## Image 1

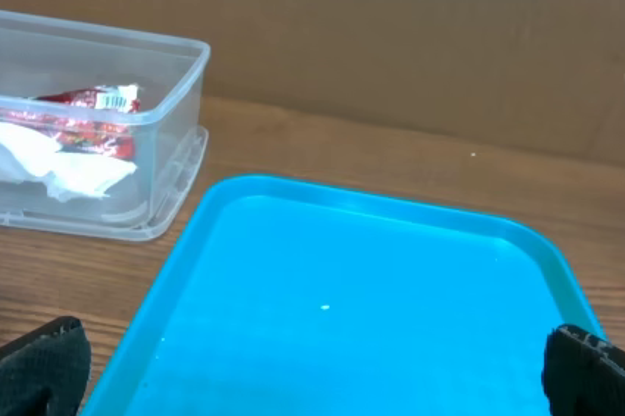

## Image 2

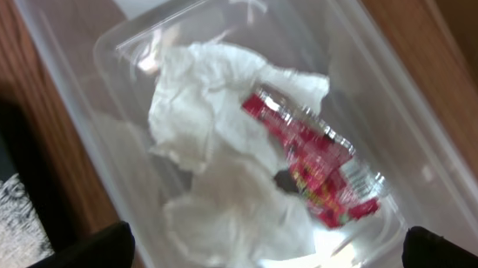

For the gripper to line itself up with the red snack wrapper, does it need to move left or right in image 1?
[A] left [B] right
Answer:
A
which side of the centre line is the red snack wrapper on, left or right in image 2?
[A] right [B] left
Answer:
A
